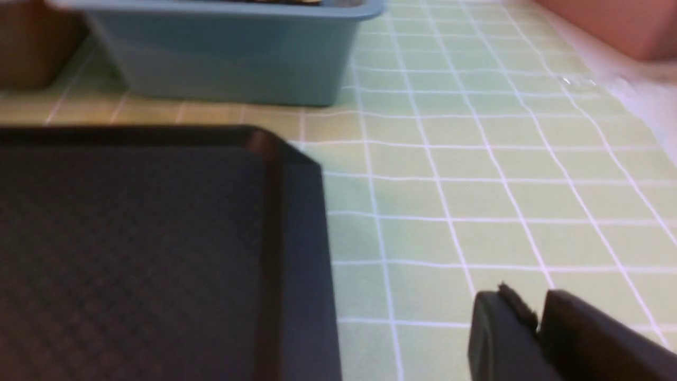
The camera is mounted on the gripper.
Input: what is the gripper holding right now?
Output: nothing
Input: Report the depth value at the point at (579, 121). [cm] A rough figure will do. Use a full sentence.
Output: In camera coordinates, the point at (579, 121) has a depth of 38 cm.
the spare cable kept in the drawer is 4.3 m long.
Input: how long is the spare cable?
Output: 4.3 m
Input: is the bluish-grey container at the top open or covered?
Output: open at the top
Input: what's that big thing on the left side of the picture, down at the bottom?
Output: it's a black tray or shallow bin with a raised rim.
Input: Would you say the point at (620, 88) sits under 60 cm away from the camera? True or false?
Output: true
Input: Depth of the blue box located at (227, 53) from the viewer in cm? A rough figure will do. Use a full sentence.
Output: The estimated depth of the blue box located at (227, 53) from the camera is 33 cm.
